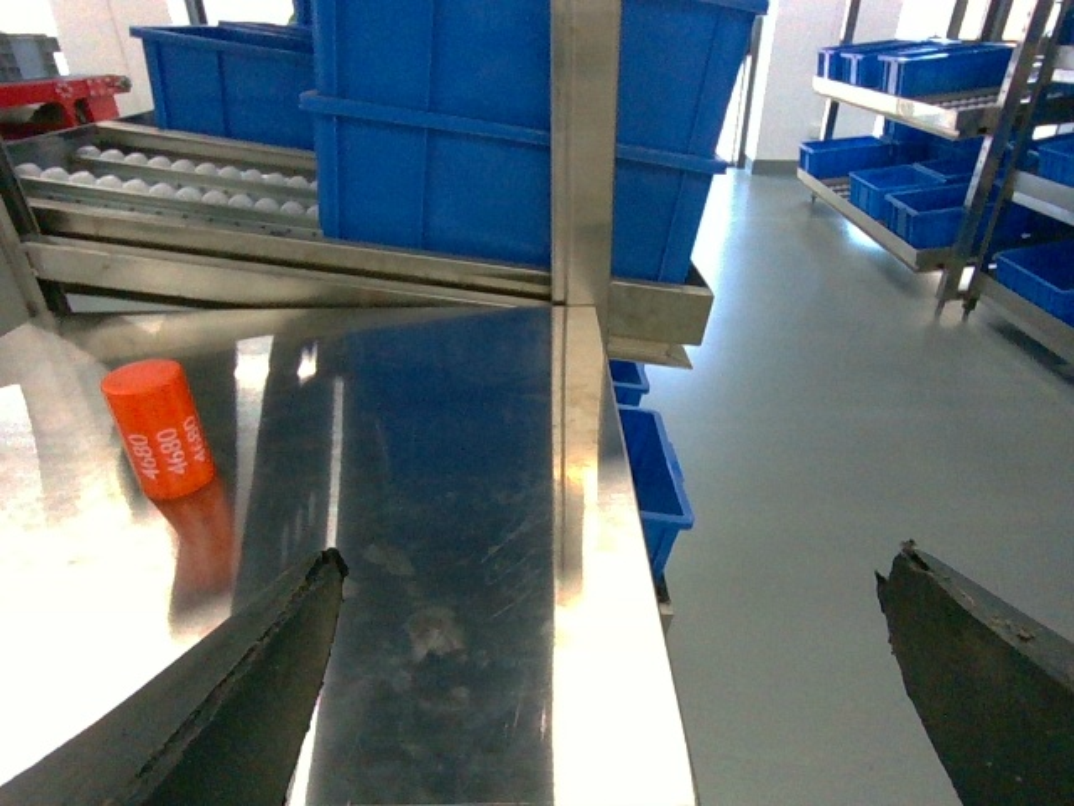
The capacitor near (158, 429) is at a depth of 0.425 metres.
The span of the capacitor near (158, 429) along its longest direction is 0.095 metres.
